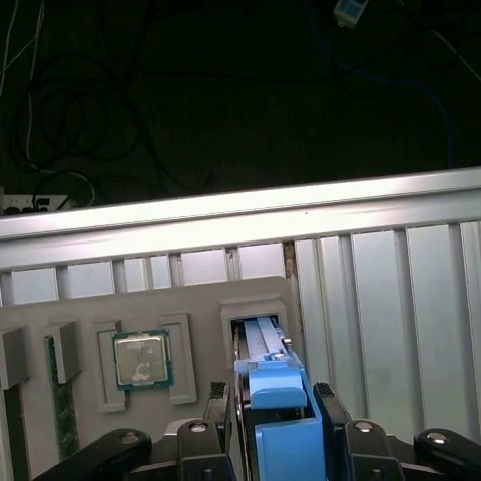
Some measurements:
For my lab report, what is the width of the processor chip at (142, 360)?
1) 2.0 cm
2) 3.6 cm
2
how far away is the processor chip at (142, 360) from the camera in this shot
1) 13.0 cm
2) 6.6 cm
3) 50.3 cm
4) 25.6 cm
4
